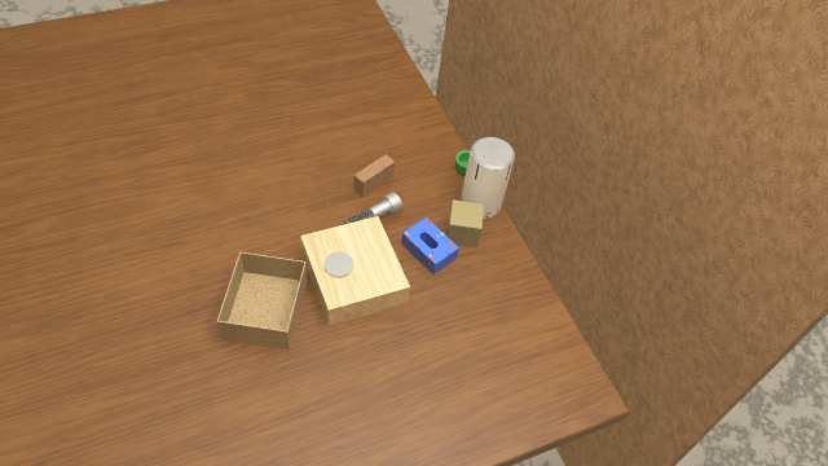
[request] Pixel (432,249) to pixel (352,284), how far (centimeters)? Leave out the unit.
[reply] 13.8
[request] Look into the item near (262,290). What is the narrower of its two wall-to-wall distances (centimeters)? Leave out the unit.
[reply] 9.0
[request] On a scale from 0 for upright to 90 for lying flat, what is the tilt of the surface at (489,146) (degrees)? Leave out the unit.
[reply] 90
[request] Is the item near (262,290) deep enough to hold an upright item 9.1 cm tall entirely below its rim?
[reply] Nope
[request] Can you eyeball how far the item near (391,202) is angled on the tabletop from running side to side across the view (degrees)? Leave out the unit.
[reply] 37
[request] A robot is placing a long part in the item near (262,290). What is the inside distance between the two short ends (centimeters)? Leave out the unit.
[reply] 11.1
